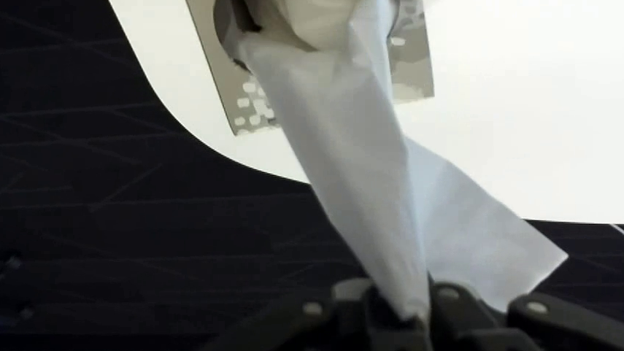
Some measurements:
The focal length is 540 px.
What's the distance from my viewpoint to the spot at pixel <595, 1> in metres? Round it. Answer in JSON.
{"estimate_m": 0.4}

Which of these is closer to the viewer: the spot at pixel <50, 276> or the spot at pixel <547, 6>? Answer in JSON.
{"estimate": "spot at pixel <547, 6>"}

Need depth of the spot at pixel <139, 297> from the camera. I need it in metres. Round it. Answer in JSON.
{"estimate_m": 2.2}

